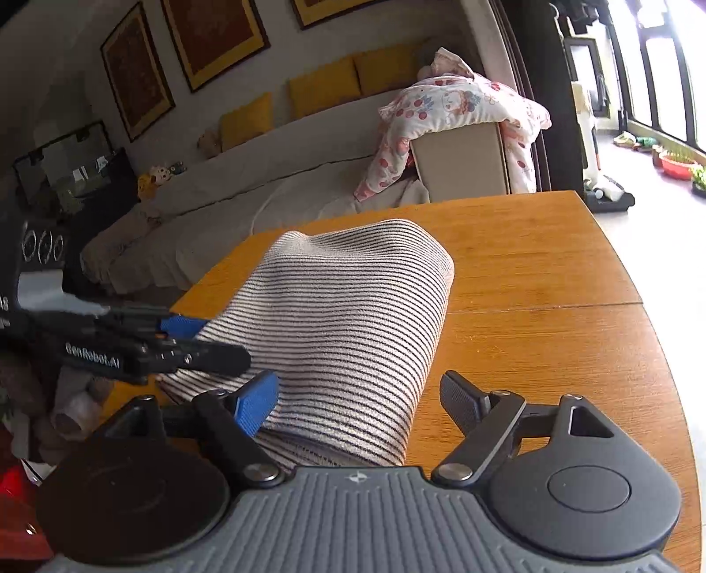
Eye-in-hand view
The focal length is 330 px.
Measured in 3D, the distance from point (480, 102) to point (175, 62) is 2.16 m.
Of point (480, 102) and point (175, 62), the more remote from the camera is point (175, 62).
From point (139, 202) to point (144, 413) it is 2.91 m.
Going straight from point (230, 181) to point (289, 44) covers 0.90 m.
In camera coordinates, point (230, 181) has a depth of 1.80 m.
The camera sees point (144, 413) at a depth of 0.07 m.
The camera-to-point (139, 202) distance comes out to 2.23 m.
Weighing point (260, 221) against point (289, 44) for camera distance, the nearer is point (260, 221).
